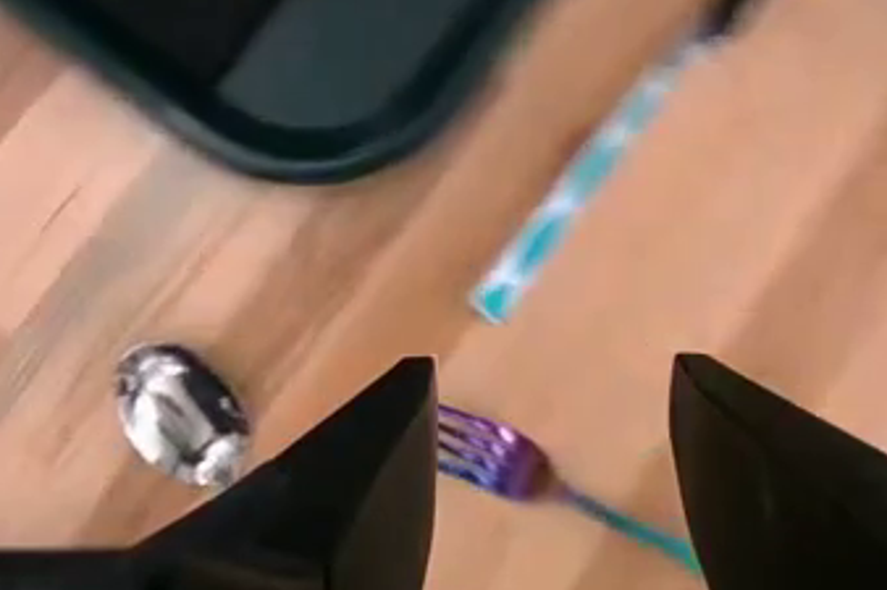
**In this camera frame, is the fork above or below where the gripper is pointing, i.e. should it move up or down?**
Down

